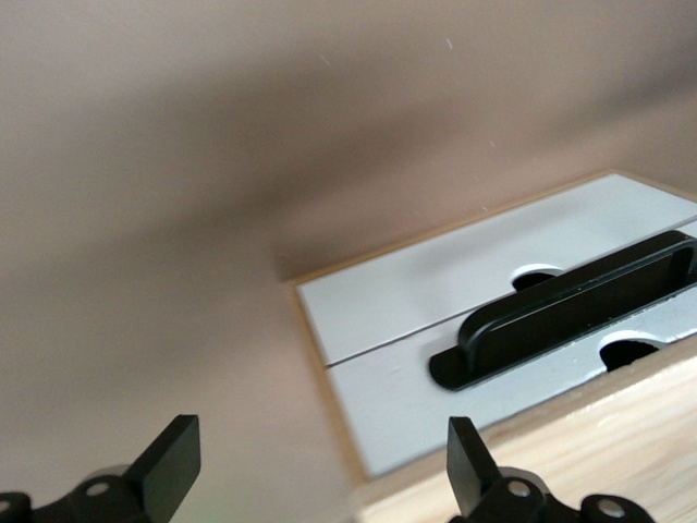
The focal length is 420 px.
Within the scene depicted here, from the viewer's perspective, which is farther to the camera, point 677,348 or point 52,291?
point 52,291

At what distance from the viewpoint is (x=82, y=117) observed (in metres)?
0.264

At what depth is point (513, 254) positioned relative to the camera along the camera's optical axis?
0.340m

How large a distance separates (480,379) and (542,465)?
0.178ft

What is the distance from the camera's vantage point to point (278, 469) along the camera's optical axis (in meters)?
0.491

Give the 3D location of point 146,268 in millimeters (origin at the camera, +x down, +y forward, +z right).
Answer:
(2, 325, -159)

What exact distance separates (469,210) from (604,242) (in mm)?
118

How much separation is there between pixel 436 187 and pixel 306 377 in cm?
22.9

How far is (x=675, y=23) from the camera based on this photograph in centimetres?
37.1

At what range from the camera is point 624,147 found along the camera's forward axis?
1.386ft

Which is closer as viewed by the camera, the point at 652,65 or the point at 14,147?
the point at 14,147

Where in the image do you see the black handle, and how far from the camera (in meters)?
[565,317], 0.262 meters

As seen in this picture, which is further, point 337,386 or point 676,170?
point 676,170

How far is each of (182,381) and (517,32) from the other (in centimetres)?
41.3

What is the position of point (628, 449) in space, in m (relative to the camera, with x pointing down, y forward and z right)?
(0.111, 0.254, 0.168)

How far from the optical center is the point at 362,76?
30.7 cm

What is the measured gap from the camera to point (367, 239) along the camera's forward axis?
0.378 metres

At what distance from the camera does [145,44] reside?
25.6 cm
